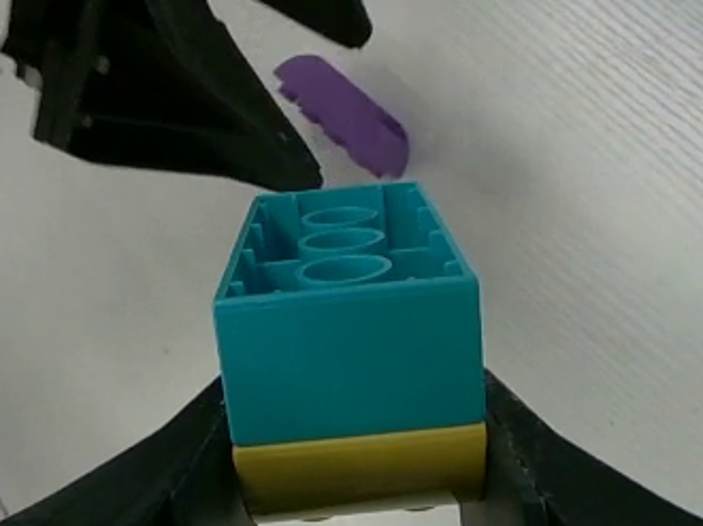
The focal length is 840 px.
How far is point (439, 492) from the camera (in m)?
0.107
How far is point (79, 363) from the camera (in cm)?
41.2
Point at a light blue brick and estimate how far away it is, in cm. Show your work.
Pixel: (350, 290)
Edges: (215, 324), (478, 299)
Apparent size = √((478 - 215)² + (324 - 299)²) = 264 px
Real size ≈ 3.1 cm
Distance from the camera = focal length × real size / apparent size = 840 × 3.1 / 264 = 9.9 cm
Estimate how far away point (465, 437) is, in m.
0.103
